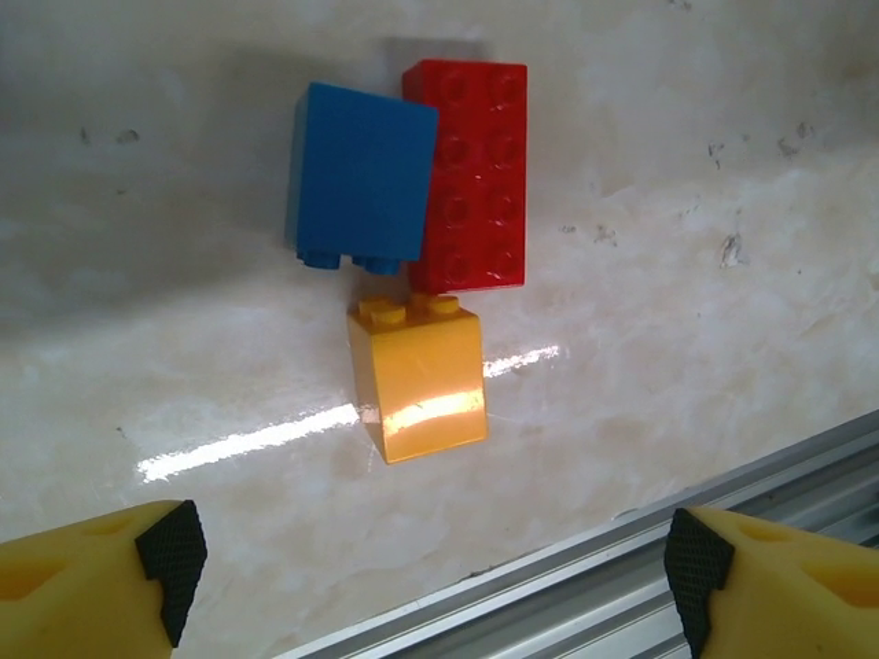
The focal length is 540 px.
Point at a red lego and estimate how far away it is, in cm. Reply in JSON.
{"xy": [474, 229], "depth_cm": 15.6}
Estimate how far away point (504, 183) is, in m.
0.156
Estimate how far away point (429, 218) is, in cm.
15.0
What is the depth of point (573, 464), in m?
0.215
